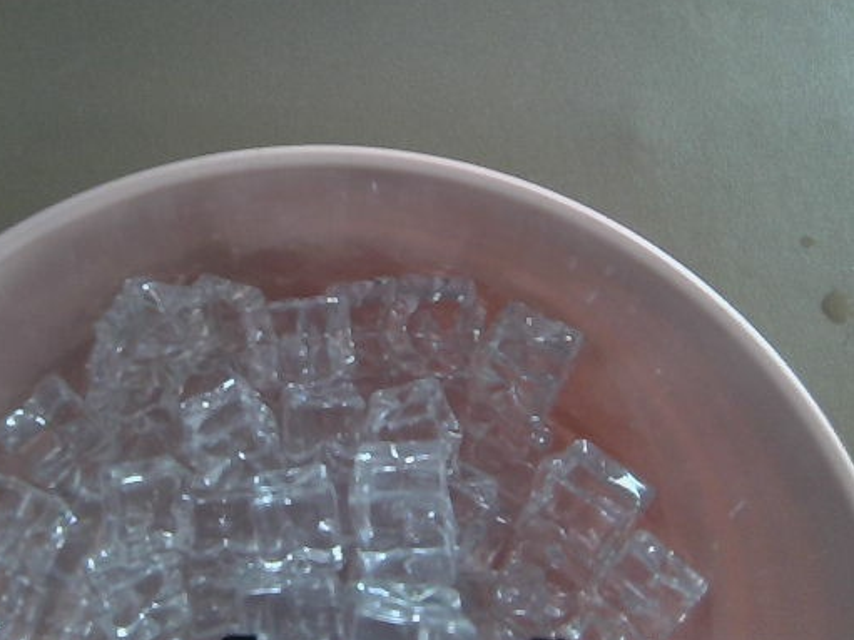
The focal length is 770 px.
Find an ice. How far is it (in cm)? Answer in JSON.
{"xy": [294, 517], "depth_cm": 17.7}
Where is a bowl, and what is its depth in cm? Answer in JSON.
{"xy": [681, 391], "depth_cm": 15.4}
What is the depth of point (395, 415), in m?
0.183
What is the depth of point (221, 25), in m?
0.230
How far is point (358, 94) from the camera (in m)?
0.230
